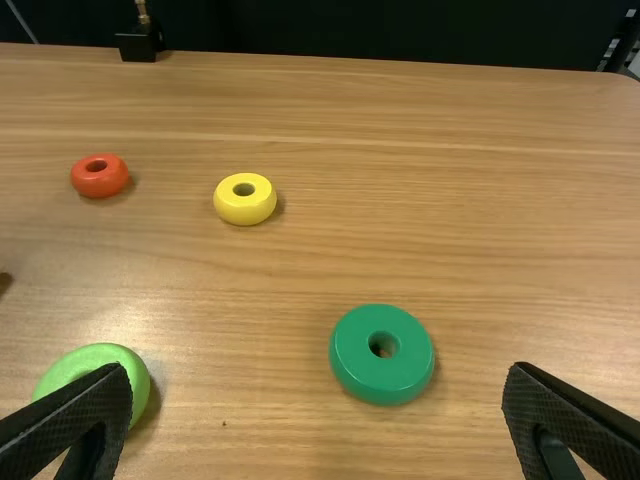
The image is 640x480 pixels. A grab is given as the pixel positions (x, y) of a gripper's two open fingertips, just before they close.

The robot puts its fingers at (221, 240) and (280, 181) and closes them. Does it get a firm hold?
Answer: Yes

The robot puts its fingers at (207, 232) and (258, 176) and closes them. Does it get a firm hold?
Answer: Yes

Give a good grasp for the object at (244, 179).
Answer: [[202, 209], [289, 201]]

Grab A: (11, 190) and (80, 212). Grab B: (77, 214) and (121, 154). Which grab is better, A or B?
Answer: B

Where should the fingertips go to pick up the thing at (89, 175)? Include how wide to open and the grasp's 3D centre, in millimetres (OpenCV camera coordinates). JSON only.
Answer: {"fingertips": [[60, 194], [142, 171]], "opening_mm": 66, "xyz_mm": [-177, -50, 325]}

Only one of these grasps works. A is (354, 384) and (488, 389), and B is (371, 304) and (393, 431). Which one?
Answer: B

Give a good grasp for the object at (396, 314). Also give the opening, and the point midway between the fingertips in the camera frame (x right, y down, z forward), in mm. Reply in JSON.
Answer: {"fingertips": [[313, 336], [448, 386]], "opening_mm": 79, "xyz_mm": [37, 67, 220]}

